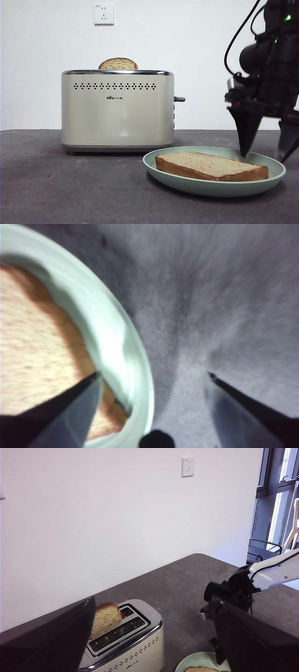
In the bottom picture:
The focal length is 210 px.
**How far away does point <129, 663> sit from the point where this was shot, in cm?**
49.5 centimetres

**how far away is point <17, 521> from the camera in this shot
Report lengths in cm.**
70.3 centimetres

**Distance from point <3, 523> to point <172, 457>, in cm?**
73.6 centimetres

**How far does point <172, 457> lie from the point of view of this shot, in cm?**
98.2 centimetres

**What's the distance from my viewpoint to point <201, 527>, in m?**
1.266 metres

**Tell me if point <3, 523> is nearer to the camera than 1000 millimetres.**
yep

